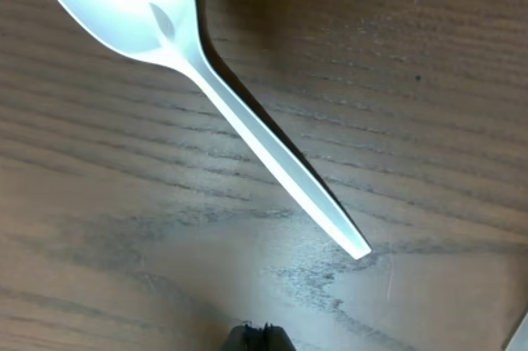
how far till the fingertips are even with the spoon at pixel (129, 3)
roughly 0.072 metres

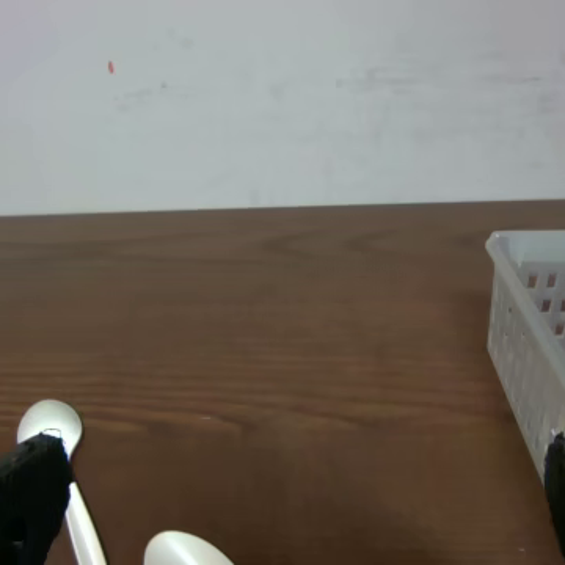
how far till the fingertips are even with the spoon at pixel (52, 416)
roughly 0.188 metres

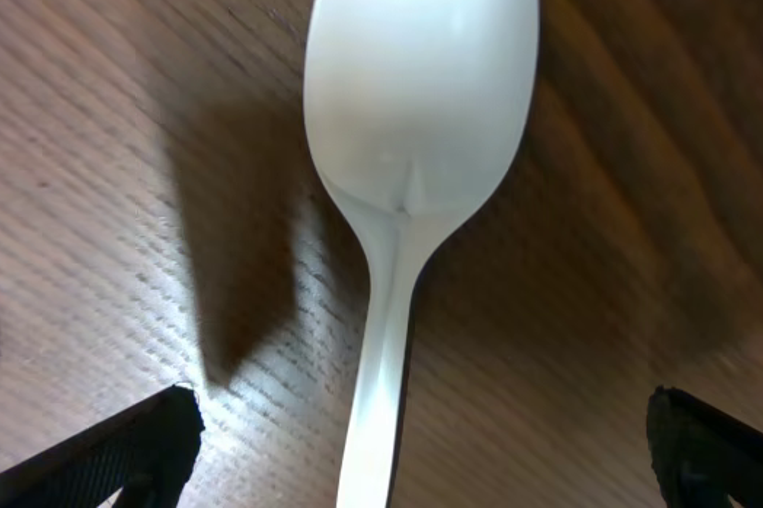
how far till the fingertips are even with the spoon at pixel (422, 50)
roughly 0.013 metres

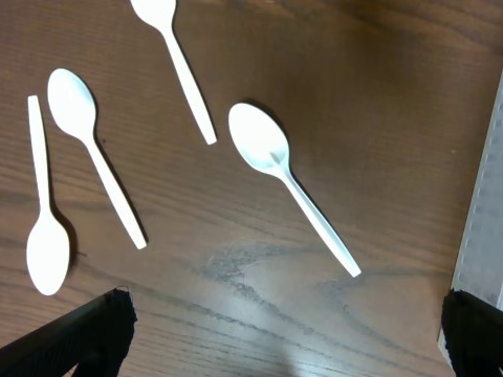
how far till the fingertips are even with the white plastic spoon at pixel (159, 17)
roughly 0.244 metres

